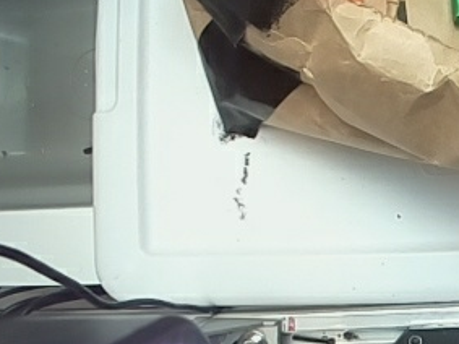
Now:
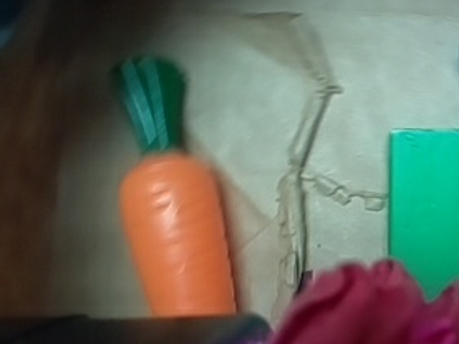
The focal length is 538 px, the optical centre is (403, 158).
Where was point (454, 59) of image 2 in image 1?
out of view
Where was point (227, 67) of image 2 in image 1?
out of view
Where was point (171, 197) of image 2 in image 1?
out of view
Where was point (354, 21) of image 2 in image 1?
out of view
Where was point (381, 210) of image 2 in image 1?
out of view
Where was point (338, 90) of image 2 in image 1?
out of view
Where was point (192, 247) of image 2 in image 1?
out of view
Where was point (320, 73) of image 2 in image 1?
out of view
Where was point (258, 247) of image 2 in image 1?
out of view
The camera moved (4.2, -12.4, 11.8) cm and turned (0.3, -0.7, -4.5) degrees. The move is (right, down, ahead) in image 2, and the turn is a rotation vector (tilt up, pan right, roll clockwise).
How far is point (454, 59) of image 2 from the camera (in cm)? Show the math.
Same point in image 1: out of view, so can't triangulate
Depth ≈ 18.5 cm
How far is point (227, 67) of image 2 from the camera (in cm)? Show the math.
Same point in image 1: out of view, so can't triangulate
Depth ≈ 18.7 cm
